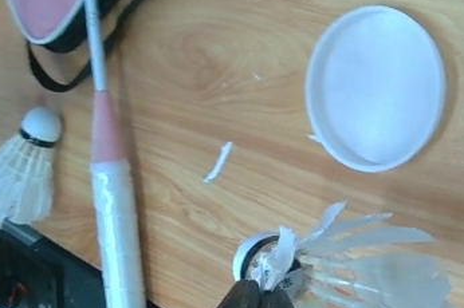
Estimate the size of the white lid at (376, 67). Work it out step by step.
Physical size ≈ 6.7 cm
Edges: (376, 6), (376, 170)
Apparent size = 170 - 6 = 164 px
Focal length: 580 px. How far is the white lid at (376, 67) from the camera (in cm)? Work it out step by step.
Distance from the camera = focal length · physical size / apparent size = 580 · 6.7 / 164 = 23.7 cm
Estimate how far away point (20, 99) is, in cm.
47.0
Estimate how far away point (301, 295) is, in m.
0.166
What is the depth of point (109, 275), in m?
0.373
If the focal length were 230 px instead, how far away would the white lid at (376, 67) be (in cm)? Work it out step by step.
Distance from the camera = focal length · physical size / apparent size = 230 · 6.7 / 164 = 9.4 cm
